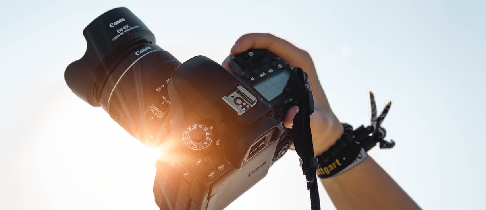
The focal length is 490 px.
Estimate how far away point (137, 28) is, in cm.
44.5
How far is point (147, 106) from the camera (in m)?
0.400
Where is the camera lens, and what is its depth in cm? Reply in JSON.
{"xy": [123, 70], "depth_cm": 42.3}
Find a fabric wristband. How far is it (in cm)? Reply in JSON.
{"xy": [339, 155], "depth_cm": 46.0}
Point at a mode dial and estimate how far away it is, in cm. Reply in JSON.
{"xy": [197, 137], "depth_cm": 31.8}
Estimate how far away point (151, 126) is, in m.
0.389
